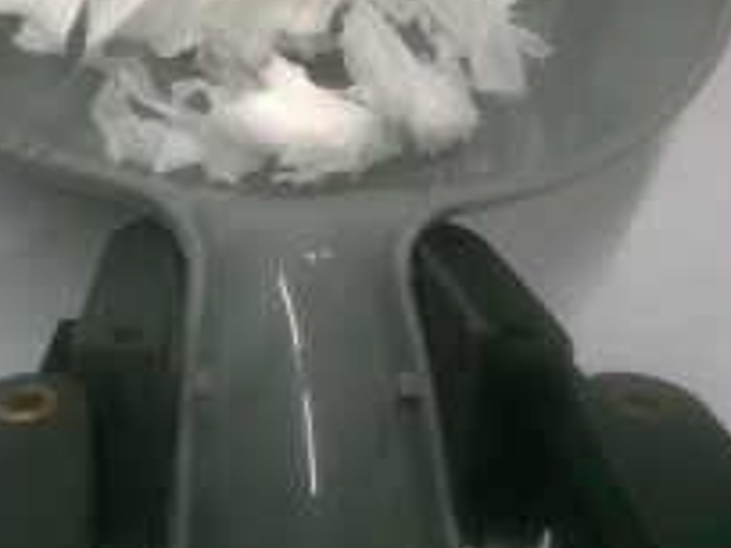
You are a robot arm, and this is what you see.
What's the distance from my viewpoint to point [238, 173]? 97 mm.
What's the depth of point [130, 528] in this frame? 69 mm.
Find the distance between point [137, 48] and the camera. 101 mm.
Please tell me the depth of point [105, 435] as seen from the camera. 67 mm.
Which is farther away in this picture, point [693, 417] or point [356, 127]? Point [356, 127].
